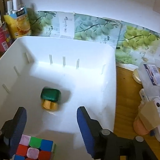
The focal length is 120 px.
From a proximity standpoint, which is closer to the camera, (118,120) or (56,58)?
(118,120)

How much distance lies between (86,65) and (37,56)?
146 mm

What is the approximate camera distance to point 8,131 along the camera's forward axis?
75 mm

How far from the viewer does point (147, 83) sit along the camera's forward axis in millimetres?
282

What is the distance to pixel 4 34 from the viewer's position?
34.3 cm

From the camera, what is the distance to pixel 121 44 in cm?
42.5

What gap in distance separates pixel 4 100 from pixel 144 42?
49.5 centimetres

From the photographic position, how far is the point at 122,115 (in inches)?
10.77

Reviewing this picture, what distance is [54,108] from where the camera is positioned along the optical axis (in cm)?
25.5

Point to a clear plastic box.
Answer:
(151, 75)

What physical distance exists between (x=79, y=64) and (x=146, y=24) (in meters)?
0.27

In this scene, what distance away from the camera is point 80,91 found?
0.30 metres

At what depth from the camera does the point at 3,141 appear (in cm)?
6.6

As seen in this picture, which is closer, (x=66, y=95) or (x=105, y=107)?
(x=105, y=107)

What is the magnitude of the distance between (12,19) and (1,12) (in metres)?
0.08

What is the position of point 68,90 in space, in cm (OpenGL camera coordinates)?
(-2.9, -2.6, -30.4)

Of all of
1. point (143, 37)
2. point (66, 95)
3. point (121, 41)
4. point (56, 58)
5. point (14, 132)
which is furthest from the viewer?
point (121, 41)

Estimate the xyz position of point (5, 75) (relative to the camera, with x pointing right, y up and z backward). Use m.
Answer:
(-0.186, 0.012, -0.259)
